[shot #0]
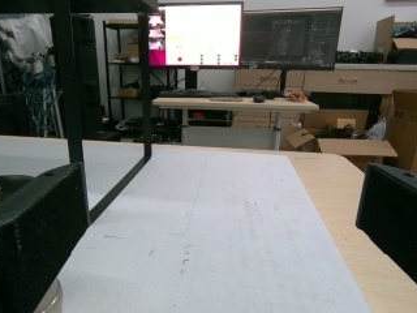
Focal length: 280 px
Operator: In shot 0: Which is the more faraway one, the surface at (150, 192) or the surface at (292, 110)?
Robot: The surface at (292, 110)
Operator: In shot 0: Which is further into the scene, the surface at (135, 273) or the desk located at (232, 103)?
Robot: The desk located at (232, 103)
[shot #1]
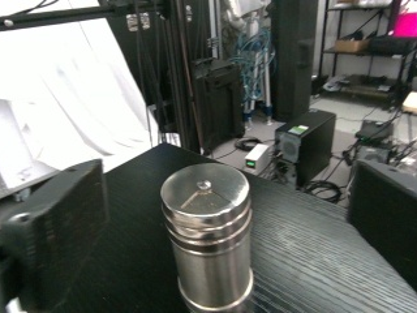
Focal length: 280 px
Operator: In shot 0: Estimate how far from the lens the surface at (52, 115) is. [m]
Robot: Approx. 2.26 metres
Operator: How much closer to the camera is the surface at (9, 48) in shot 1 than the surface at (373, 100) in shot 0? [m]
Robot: 0.97 metres
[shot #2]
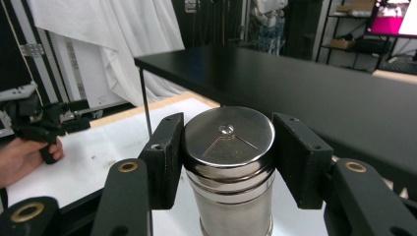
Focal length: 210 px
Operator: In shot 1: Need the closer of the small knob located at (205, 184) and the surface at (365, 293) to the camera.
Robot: The small knob located at (205, 184)
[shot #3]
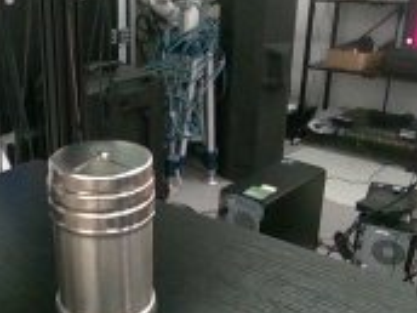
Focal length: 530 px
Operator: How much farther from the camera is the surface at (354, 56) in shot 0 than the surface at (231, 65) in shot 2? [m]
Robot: 2.09 metres
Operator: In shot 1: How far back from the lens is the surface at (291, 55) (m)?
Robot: Approx. 2.13 metres
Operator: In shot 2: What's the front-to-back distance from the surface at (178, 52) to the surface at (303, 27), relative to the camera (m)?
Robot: Approx. 1.73 metres
